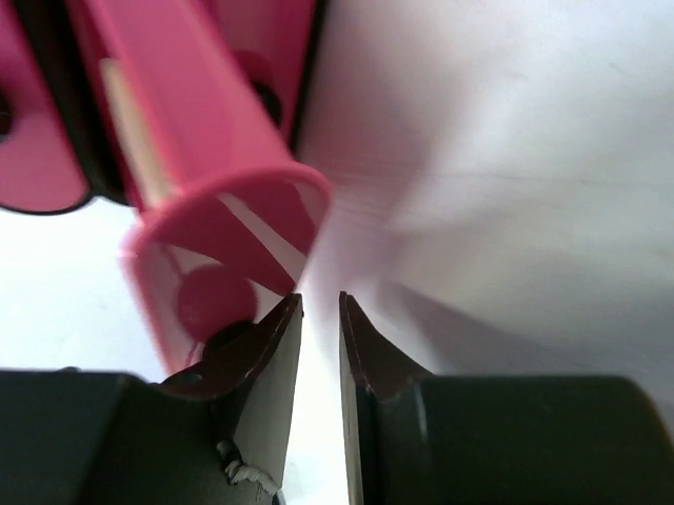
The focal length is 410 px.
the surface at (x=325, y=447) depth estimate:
30.5 centimetres.
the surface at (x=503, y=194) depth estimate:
10.7 centimetres.
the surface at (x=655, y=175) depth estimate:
7.2 centimetres.
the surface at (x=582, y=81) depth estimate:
8.3 centimetres.
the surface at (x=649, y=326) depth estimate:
7.5 centimetres.
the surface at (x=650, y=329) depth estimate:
7.5 centimetres.
